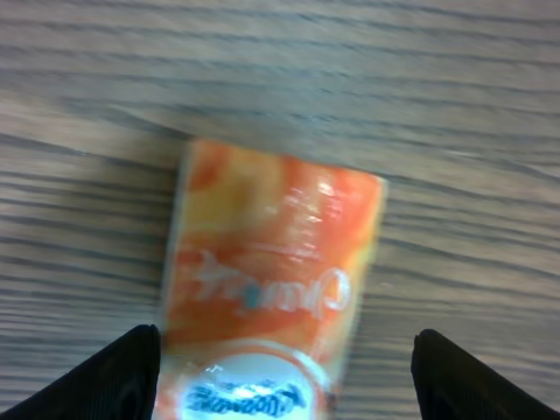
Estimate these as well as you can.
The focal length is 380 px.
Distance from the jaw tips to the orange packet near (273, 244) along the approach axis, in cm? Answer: 1.0
